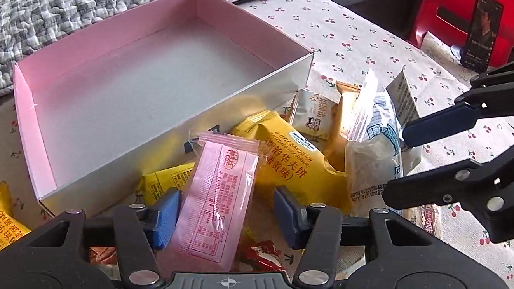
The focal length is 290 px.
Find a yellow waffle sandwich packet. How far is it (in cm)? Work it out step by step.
Position in the image: (291, 165)
Edge pixels: (264, 199), (313, 145)
Size in the image = √((313 − 264)² + (199 − 145)²) = 73 px
Real size ≈ 4.9 cm
Distance = focal length × real size / size in the image = 290 × 4.9 / 73 = 19.5 cm
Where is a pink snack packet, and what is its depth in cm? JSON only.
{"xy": [215, 204], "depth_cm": 14.7}
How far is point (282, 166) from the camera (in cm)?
18.2
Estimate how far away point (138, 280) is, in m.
0.058
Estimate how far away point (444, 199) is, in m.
0.101
